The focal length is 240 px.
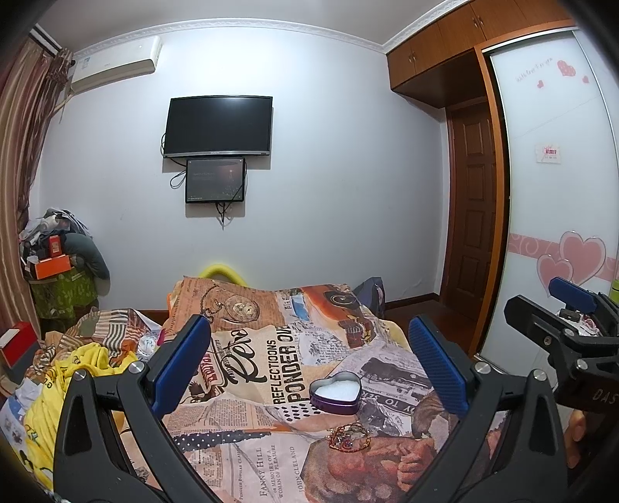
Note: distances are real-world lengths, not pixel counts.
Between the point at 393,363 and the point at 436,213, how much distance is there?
201.9 cm

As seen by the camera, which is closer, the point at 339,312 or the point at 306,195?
the point at 339,312

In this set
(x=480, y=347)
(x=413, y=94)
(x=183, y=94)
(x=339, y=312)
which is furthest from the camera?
(x=413, y=94)

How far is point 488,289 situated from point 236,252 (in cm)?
161.5

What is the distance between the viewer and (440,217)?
213.2cm

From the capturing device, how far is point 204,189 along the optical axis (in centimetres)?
137.7

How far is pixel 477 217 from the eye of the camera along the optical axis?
1714mm

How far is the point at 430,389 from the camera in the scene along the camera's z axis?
0.373 metres

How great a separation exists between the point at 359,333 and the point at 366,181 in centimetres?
139.7

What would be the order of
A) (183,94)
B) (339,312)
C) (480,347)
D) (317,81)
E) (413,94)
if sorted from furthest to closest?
(413,94), (317,81), (183,94), (480,347), (339,312)

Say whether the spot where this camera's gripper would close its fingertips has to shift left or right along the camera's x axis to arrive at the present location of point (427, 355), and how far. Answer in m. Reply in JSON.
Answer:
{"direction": "right", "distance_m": 0.052}

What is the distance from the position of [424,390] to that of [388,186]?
1.757m

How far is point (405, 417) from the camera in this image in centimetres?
31.2

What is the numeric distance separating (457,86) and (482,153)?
24.39 inches

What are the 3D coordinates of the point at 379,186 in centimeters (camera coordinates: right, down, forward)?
(56.6, -51.8, 184.2)

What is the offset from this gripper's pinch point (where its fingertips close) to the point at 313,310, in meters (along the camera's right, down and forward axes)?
(0.013, 0.202, 0.779)

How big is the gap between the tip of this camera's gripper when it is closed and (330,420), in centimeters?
33.1

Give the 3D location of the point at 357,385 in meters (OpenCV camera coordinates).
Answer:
(0.090, 0.260, 0.396)

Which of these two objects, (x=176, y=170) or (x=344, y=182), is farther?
(x=344, y=182)

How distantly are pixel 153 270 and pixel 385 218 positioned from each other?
6.089 ft

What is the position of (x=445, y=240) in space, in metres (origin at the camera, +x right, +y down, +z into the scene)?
(1.350, -0.097, 2.110)

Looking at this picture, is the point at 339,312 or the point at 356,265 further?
the point at 356,265

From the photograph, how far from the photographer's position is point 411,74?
141.1cm

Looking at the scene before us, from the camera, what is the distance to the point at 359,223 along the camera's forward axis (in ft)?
6.034

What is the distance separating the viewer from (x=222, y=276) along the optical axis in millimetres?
1551

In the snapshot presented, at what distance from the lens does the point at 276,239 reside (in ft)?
5.447

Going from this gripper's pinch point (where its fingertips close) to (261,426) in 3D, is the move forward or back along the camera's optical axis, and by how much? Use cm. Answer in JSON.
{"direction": "forward", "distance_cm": 15.8}
